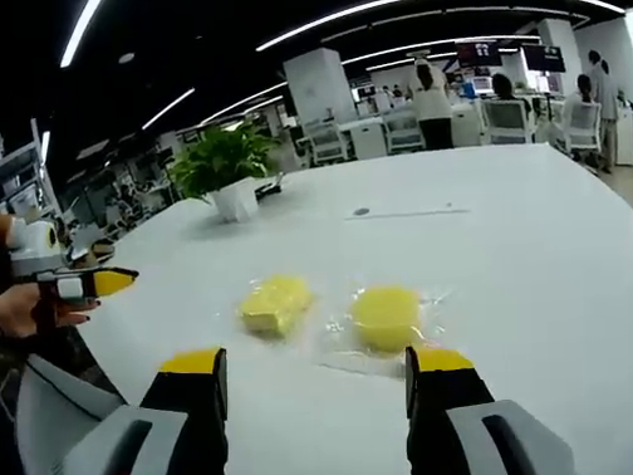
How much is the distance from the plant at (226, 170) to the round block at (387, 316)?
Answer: Straight line: 0.694 m.
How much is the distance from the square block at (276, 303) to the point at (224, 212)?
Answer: Straight line: 0.613 m.
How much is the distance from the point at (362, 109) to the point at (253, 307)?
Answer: Straight line: 5.906 m.
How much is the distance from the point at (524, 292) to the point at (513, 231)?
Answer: Straight line: 0.161 m.
